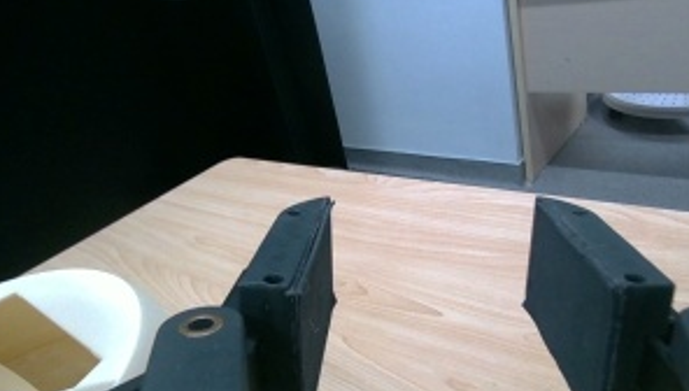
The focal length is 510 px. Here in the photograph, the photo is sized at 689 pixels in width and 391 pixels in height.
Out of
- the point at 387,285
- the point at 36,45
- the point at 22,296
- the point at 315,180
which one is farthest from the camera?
the point at 36,45

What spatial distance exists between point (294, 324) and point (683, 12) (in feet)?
4.73

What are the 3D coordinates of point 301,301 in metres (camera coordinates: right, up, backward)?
(-0.006, -0.015, -0.073)

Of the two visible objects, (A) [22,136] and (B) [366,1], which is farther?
(B) [366,1]

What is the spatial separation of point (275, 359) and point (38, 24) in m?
1.54

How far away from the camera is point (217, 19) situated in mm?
1697

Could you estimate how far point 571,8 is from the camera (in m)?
1.32

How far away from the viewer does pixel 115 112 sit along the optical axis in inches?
59.55

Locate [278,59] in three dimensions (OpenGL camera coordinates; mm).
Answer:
(-211, 443, -1683)

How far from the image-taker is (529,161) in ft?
5.34

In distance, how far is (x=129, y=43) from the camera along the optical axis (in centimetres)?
151.2

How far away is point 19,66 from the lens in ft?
4.35

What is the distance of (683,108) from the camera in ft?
5.32

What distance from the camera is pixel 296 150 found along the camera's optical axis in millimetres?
1792

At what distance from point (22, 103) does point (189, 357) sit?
1.52 metres

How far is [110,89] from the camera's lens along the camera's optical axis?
1.49 meters

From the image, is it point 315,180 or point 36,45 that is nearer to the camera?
point 315,180

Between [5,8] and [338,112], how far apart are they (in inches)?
43.94

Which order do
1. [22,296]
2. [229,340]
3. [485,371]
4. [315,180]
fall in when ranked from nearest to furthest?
[229,340]
[22,296]
[485,371]
[315,180]

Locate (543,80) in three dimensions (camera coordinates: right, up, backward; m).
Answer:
(0.599, 0.346, -1.475)

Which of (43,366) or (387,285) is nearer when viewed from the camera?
(43,366)

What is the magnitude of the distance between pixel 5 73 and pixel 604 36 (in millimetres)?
1520

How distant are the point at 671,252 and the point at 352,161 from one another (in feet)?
5.82
